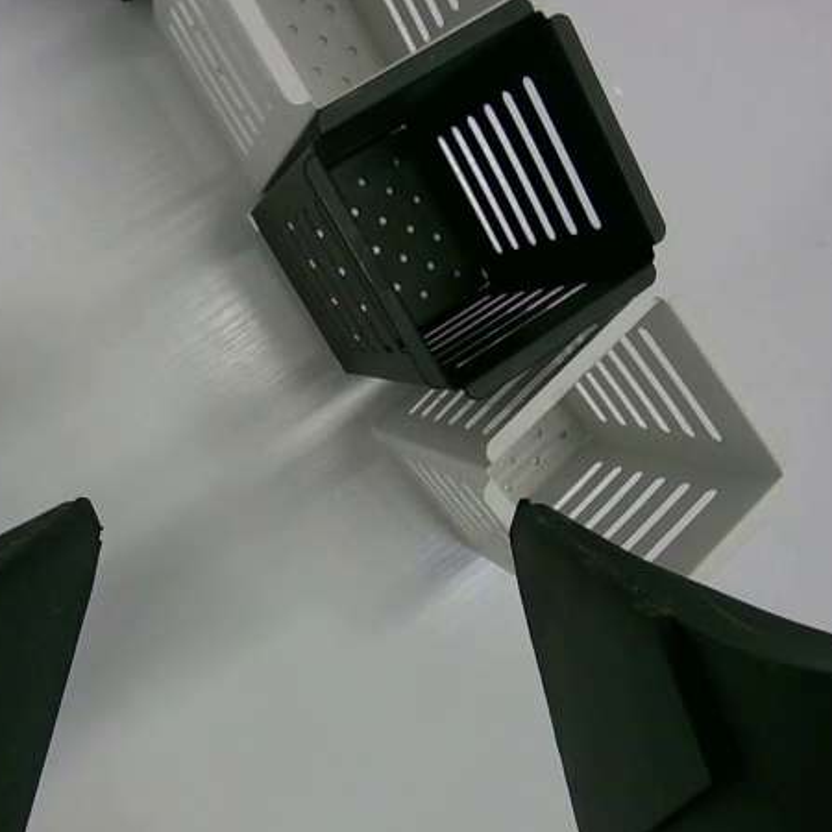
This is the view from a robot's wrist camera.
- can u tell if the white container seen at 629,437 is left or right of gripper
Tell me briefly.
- The white container seen at 629,437? right.
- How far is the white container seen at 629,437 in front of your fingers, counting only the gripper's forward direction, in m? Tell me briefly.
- Close to 0.100 m.
